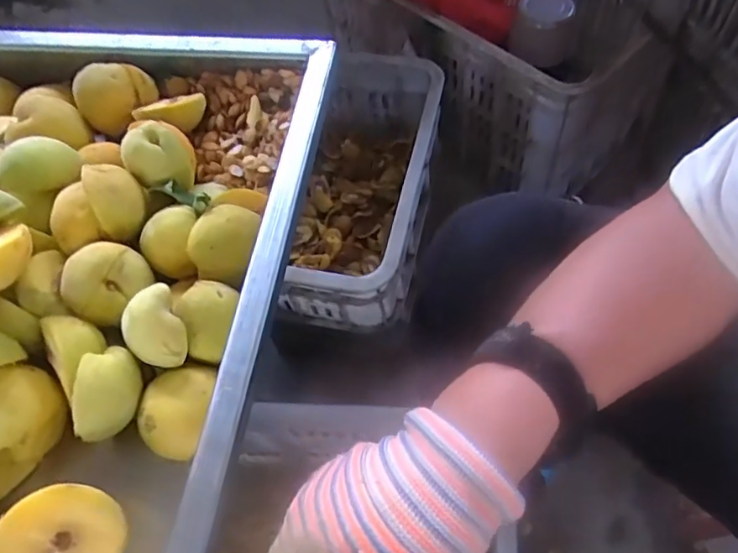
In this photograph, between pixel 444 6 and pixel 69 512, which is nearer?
pixel 69 512

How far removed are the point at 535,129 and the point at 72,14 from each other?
49.47 inches

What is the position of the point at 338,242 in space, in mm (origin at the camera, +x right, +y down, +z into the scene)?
(-34, -41, 708)

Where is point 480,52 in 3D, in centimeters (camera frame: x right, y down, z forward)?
(14.7, -28.7, 73.8)

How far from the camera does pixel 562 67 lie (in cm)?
80.8

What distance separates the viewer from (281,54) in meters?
0.52

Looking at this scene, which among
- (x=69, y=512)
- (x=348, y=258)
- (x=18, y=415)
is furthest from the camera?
(x=348, y=258)

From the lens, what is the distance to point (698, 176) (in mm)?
277

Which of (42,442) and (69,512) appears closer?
(69,512)

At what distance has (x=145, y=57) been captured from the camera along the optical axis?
544 millimetres

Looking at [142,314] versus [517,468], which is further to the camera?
[142,314]

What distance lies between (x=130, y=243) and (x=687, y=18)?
624 millimetres

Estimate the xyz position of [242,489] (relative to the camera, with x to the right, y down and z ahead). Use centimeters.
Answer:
(-15.0, 25.8, 69.1)

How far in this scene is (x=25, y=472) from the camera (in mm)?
387

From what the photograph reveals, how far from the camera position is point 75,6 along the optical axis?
1.46 m

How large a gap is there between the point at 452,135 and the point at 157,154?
1.681 ft

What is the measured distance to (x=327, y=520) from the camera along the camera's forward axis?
0.23m

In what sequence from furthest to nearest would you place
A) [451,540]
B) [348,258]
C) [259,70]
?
[348,258] → [259,70] → [451,540]

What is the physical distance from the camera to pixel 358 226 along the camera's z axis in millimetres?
739

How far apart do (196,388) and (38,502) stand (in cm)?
10.4

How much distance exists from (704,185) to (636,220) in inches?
1.60

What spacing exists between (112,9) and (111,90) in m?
1.21

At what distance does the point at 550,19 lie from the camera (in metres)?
0.72
